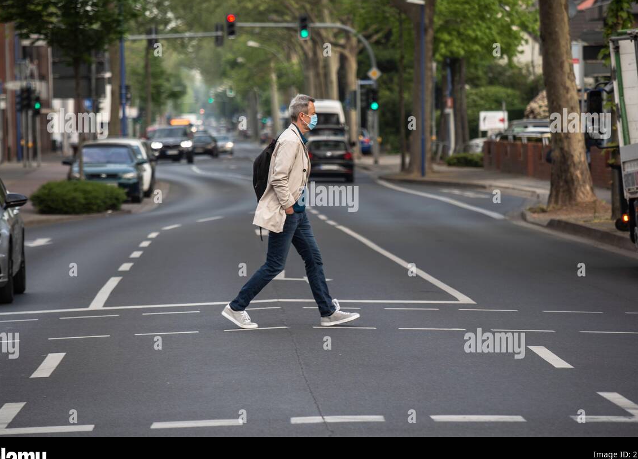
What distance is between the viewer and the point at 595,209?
2674 cm

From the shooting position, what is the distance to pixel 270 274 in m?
11.1

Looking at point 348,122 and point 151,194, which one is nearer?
point 151,194

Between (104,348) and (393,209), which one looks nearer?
(104,348)

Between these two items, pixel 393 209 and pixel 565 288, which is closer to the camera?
pixel 565 288

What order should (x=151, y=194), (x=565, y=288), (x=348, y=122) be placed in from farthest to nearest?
(x=348, y=122), (x=151, y=194), (x=565, y=288)

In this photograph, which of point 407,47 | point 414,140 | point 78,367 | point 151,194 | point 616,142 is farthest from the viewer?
point 407,47

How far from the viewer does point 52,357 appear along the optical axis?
9.92 meters

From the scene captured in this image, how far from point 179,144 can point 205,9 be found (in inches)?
389

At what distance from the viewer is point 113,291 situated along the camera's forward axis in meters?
14.5

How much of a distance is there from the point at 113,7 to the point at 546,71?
36.7ft

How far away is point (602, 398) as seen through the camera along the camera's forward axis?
7.96 metres

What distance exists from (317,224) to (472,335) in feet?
50.0

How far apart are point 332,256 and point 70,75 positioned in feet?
61.9

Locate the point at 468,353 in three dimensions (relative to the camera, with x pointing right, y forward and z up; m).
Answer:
(1.11, 9.81, -0.93)

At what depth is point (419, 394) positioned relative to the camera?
8110 mm

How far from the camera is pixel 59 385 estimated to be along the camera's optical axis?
867cm

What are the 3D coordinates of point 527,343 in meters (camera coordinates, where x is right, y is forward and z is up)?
(1.64, 10.32, -0.89)

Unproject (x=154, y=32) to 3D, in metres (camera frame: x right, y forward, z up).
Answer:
(-6.77, 54.16, 8.10)

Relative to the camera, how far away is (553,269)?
1670 cm

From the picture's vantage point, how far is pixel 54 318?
40.5 feet

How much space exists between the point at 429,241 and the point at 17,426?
570 inches

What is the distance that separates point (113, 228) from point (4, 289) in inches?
477
